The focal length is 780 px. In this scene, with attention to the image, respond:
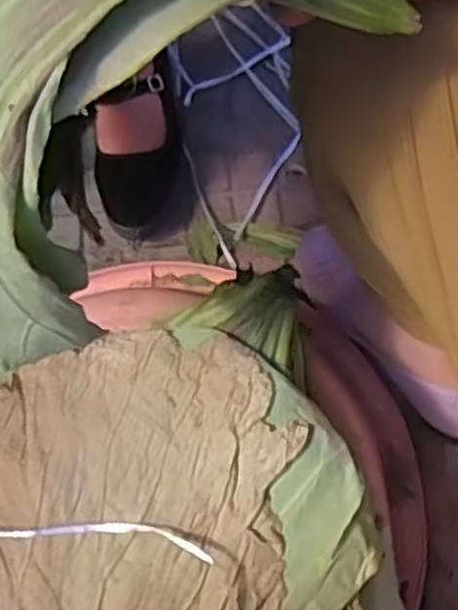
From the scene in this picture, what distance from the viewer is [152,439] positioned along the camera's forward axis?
1.775 feet

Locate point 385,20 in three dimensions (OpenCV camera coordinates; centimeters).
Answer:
(6.5, -11.8, 31.9)

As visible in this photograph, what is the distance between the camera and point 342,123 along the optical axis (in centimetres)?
42.3

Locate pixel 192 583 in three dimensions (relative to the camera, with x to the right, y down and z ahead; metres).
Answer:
(-0.024, 0.183, 0.526)

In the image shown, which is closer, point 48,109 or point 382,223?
point 48,109

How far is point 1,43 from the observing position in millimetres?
263

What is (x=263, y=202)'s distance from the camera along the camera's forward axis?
82.5 cm

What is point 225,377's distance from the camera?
517 mm

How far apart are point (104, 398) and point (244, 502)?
0.395 feet

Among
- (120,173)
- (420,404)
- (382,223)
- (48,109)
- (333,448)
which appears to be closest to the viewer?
(48,109)

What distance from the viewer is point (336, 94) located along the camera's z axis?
41.7cm

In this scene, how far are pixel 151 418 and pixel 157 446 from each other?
0.062ft

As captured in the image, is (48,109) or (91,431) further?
(91,431)

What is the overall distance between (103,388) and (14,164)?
31.5cm

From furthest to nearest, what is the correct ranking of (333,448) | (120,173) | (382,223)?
1. (120,173)
2. (333,448)
3. (382,223)

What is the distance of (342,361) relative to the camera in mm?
763

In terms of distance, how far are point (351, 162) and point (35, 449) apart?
0.981 feet

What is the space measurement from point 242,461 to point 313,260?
0.319m

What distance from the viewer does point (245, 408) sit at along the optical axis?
517 millimetres

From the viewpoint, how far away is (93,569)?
1.753 ft

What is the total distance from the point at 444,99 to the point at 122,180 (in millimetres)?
473

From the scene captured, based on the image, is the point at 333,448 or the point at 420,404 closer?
the point at 333,448

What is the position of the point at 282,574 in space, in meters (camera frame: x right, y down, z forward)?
(0.036, 0.178, 0.530)
